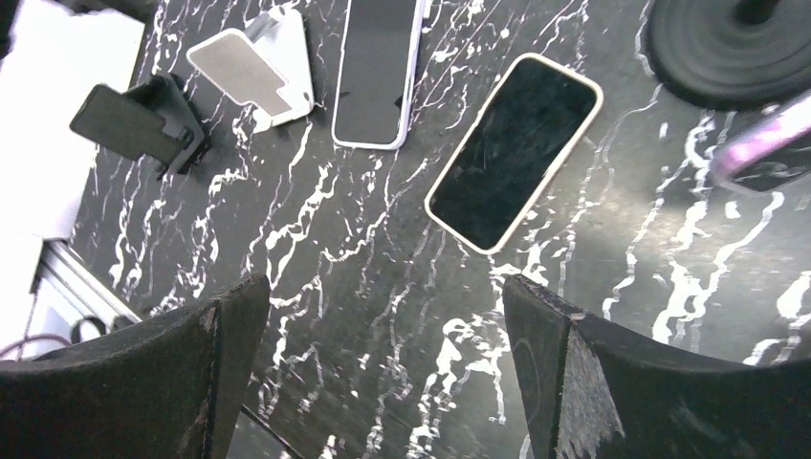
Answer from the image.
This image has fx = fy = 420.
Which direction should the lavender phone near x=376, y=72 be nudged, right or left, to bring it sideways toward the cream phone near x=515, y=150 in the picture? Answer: Right.
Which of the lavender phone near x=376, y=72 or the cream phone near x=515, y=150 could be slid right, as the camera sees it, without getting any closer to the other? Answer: The cream phone.
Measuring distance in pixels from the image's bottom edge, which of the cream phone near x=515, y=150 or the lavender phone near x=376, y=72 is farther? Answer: The lavender phone.
